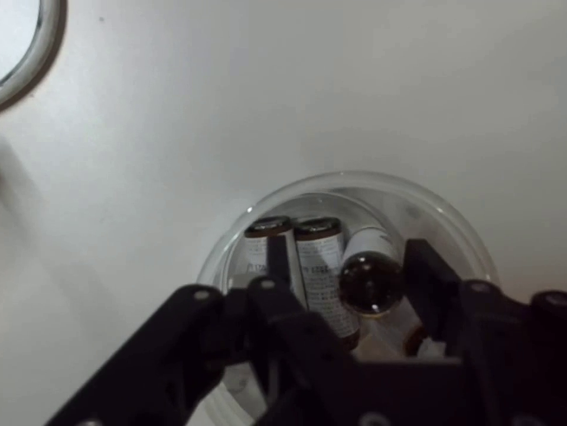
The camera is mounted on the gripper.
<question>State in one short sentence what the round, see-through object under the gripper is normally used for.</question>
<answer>It is normally used to hold things.</answer>
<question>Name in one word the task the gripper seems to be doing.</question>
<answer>Picking</answer>
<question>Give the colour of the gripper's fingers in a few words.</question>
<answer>Black</answer>
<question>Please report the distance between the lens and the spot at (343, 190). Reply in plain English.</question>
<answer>The range from the camera to the spot at (343, 190) is 23.0 centimeters.</answer>
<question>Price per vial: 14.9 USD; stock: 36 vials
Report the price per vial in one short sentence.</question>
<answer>The price per vial is 14.9 USD.</answer>
